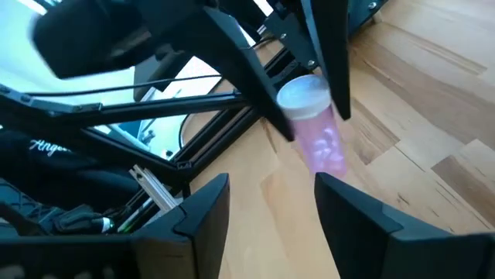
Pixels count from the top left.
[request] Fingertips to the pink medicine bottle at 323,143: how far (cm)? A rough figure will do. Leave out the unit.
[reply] 4
